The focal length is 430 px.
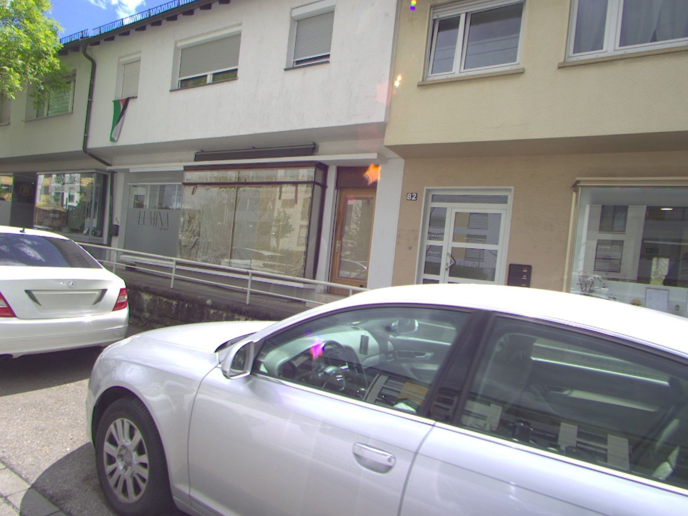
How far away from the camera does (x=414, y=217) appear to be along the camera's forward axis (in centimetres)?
848

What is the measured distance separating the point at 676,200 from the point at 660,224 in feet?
21.1

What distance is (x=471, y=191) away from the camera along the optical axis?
26.8ft

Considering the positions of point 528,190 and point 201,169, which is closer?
point 528,190

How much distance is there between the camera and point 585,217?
22.9 feet

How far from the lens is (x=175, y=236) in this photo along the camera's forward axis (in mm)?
11390

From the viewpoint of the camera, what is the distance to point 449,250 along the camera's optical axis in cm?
834

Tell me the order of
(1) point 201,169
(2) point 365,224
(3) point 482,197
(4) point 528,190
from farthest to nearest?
(1) point 201,169 > (2) point 365,224 > (3) point 482,197 > (4) point 528,190

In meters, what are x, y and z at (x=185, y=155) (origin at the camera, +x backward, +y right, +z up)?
(-11.83, -4.42, 2.75)

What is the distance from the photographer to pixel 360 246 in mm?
9357

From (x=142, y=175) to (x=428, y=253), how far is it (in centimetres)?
871

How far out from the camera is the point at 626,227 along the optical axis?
11483 millimetres

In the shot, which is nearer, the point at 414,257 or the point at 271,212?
the point at 414,257

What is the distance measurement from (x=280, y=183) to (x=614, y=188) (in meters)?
6.25

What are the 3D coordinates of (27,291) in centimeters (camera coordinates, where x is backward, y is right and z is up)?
(-387, -295, -30)

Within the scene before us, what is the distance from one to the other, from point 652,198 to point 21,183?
24.0 m

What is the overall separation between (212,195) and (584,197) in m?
8.10

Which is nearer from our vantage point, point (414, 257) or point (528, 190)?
point (528, 190)

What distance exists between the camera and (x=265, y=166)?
32.5ft

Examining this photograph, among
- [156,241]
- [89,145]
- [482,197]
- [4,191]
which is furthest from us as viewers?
[4,191]

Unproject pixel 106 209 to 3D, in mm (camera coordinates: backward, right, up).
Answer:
(-13604, -7709, 1516)

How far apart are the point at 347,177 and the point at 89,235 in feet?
29.9

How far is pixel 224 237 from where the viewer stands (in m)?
10.4
